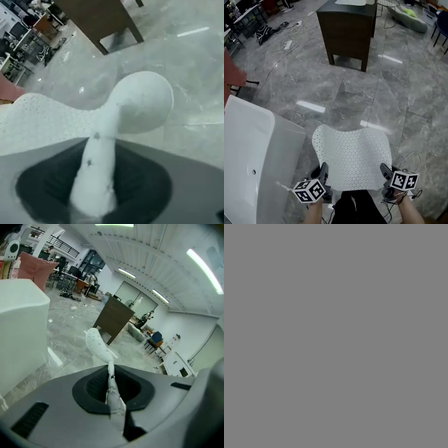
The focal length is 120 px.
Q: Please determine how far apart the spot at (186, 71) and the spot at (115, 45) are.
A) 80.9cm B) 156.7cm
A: A) 80.9cm
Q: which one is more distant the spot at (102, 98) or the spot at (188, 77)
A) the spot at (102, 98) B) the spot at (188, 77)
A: A) the spot at (102, 98)
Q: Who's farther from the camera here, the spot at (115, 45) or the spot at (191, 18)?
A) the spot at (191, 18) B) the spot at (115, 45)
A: B) the spot at (115, 45)
